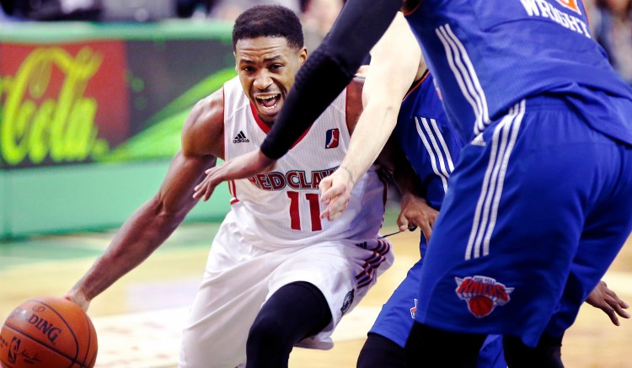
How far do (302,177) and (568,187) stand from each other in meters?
2.99

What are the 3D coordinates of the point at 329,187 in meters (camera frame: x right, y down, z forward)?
(0.04, 0.01, 5.67)

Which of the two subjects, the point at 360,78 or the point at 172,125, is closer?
the point at 360,78

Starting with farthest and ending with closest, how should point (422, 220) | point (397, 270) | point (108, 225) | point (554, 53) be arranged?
1. point (108, 225)
2. point (397, 270)
3. point (422, 220)
4. point (554, 53)

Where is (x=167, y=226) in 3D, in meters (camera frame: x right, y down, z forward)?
(-0.61, 0.17, 8.42)

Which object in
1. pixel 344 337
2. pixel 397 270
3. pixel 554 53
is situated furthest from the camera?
pixel 397 270

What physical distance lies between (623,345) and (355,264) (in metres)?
3.49

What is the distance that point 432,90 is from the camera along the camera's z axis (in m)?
7.57

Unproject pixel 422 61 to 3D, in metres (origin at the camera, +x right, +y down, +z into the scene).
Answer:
(0.39, -0.45, 7.55)

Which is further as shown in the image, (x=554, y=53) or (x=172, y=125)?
(x=172, y=125)

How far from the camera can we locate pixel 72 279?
14320 mm

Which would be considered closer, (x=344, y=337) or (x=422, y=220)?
(x=422, y=220)

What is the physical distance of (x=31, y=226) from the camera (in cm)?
1759

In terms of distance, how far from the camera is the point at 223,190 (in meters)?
19.5

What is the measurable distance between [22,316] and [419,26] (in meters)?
3.06

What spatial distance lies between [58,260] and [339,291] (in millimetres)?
8440

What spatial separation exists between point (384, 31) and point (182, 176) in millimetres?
3215

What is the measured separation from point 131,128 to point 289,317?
38.5 ft

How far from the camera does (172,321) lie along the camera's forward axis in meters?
12.1

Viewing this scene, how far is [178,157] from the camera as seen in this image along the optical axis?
832 centimetres

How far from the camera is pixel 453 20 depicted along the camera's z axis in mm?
5254

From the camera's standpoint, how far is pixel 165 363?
1031cm

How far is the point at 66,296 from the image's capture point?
27.0 ft
